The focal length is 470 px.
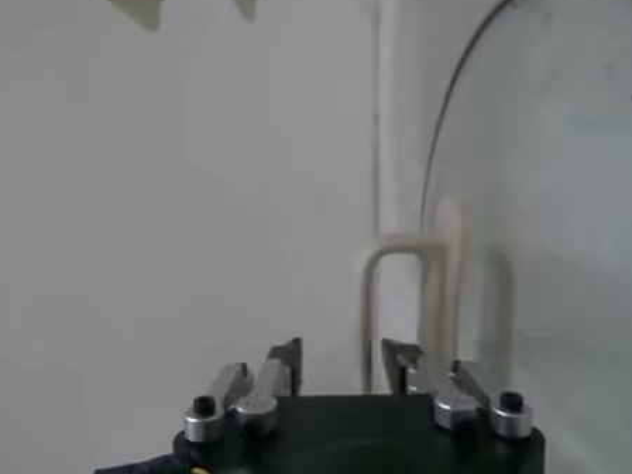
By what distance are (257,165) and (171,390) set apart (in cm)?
32.3

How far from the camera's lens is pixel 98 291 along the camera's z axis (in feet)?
1.982

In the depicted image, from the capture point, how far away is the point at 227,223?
1.951ft

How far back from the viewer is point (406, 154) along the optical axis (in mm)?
415

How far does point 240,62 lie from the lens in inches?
22.43

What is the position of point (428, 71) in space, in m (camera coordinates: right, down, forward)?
(0.083, -0.122, 0.341)

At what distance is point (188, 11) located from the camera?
1.841ft

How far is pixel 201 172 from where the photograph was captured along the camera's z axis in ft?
1.925

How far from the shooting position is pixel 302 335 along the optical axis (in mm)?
609

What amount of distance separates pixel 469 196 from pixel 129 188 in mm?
463

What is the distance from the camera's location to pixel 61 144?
573mm

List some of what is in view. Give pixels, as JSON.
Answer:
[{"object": "glass lid", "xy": [611, 232]}]

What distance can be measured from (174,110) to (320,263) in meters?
0.264

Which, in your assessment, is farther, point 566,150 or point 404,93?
point 404,93

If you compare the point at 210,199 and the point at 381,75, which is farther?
the point at 210,199

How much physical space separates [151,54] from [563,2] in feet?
1.681

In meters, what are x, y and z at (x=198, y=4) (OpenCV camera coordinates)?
(-0.142, -0.279, 0.560)

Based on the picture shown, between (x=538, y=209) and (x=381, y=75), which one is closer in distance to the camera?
(x=538, y=209)
